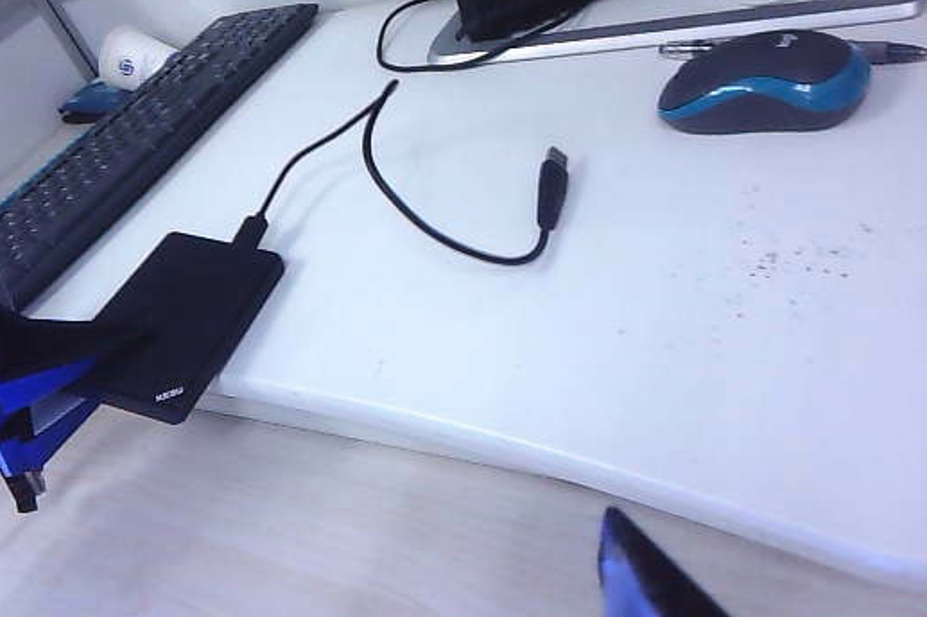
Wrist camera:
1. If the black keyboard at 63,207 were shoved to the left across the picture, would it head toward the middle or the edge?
the edge
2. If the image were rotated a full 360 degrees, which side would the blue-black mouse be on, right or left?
right
